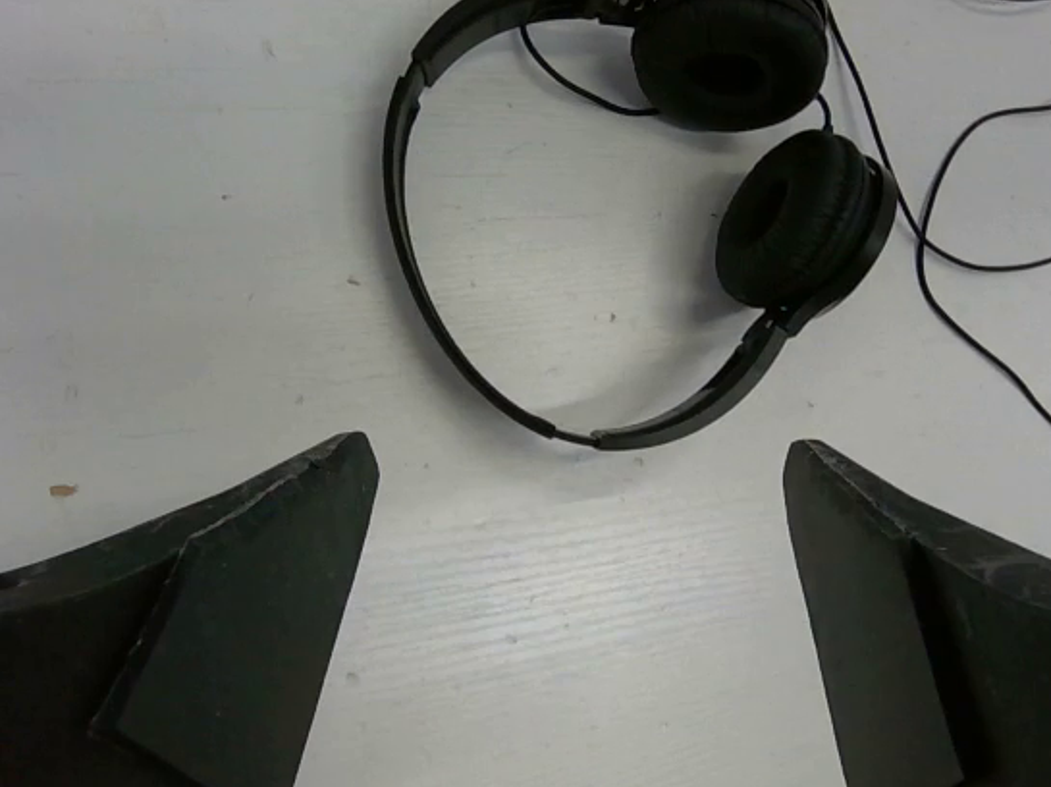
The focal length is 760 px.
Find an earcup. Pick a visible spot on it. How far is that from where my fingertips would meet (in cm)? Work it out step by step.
Where the fingertips would meet: at (575, 455), depth ≈ 14.9 cm
Earcup: at (795, 222), depth ≈ 25.8 cm
Ahead = object depth - fingertip depth = 25.8 - 14.9 = 10.9 cm
Right of the fingertips ≈ 7.1 cm
Down from the fingertips ≈ -6.7 cm
Straight-line distance = √(ahead² + right² + down²) = √(10.9² + 7.1² + (-6.7)²) = 14.6 cm
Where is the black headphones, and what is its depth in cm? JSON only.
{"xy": [726, 16], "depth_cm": 24.8}
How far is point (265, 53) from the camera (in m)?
0.250
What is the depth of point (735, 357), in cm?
27.0
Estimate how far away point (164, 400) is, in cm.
23.3
